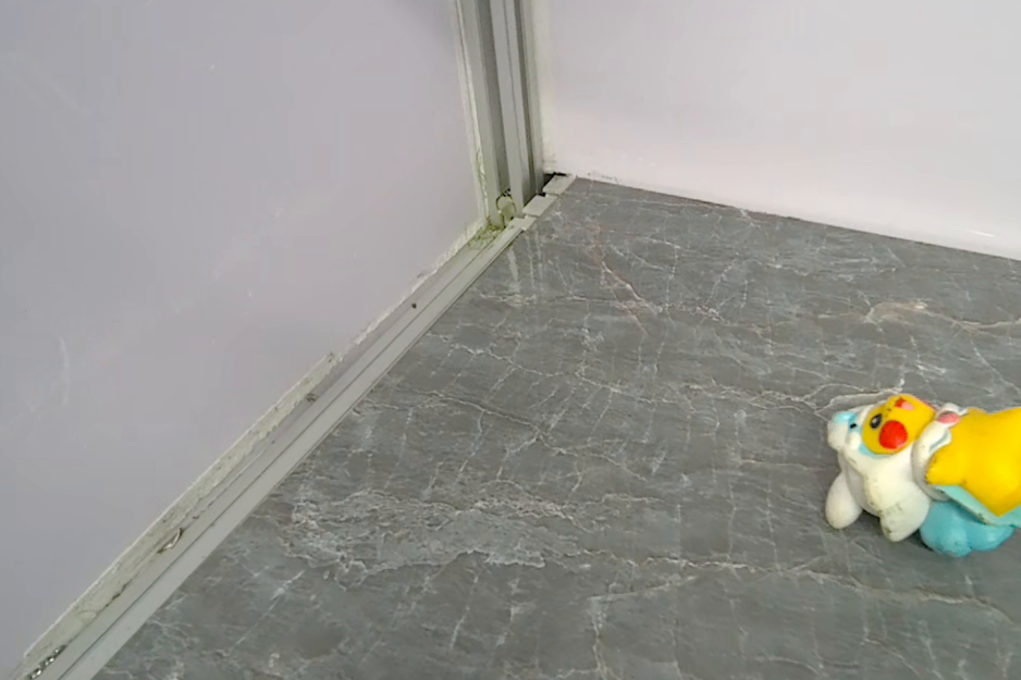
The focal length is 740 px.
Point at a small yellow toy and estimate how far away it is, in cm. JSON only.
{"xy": [938, 466], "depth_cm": 22.2}
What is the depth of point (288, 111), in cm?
33.7
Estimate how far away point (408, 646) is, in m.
0.230
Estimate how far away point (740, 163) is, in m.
0.460
